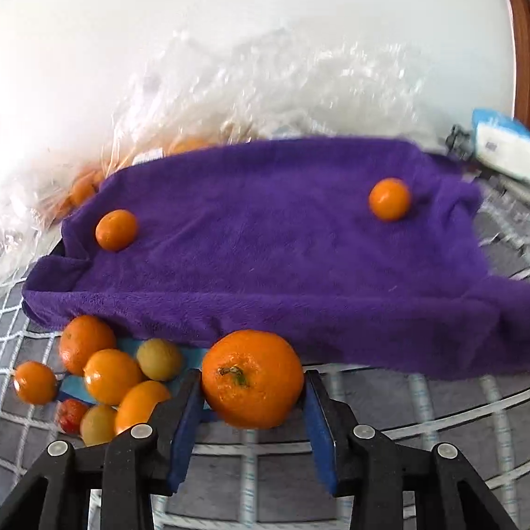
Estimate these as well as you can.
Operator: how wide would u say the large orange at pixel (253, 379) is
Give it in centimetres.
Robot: Measured across, the large orange at pixel (253, 379) comes to 3.9 cm.
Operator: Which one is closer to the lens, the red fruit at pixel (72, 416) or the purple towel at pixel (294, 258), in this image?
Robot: Weighing the red fruit at pixel (72, 416) against the purple towel at pixel (294, 258) for camera distance, the nearer is the red fruit.
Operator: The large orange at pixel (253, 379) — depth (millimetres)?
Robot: The distance between the lens and the large orange at pixel (253, 379) is 99 mm.
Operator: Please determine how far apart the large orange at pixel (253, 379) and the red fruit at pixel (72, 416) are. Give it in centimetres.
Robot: Taking depth into account, the large orange at pixel (253, 379) and the red fruit at pixel (72, 416) are 11.2 cm apart.
